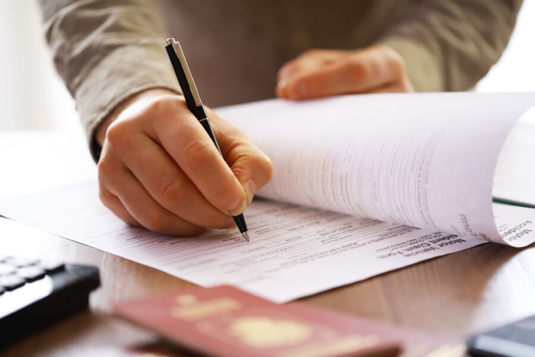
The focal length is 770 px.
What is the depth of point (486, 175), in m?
0.396
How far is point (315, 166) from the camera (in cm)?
48.7
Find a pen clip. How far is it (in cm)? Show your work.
Location: (187, 72)
Opposite edges: (173, 38), (200, 105)
Size in pixels = √((200 − 173)² + (105 − 38)²) = 72 px
Actual size ≈ 4.1 cm
Distance from the camera = focal length × actual size ÷ size in pixels = 770 × 4.1 ÷ 72 = 43.8 cm
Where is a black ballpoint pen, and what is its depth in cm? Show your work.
Location: (195, 102)
Opposite edges: (170, 38), (247, 240)
Size in pixels = √((247 − 170)² + (240 − 38)²) = 216 px
Actual size ≈ 12.3 cm
Distance from the camera = focal length × actual size ÷ size in pixels = 770 × 12.3 ÷ 216 = 43.8 cm
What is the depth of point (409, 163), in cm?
43.4
